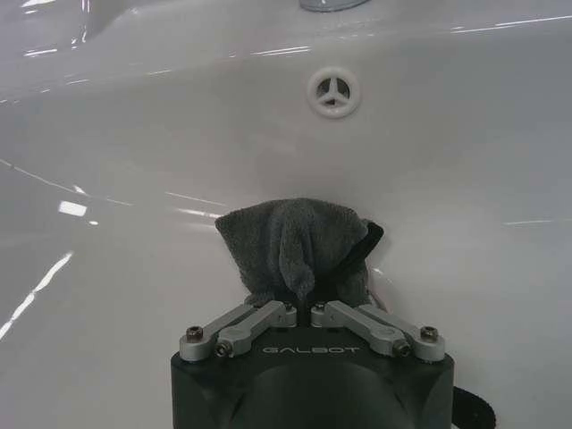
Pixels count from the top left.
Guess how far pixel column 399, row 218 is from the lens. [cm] Its depth is about 21.7 centimetres.
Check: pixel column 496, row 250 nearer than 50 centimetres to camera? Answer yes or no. yes
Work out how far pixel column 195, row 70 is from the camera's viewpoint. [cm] Depth: 21.0 centimetres.
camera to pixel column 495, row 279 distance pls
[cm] 20.2 centimetres.
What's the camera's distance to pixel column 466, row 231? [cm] The depth is 20.7 centimetres.
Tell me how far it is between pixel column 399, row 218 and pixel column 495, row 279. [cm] roughly 6.4 centimetres
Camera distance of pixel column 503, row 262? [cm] Around 20.2 centimetres.
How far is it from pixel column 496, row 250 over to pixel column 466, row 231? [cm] ~2.0 centimetres
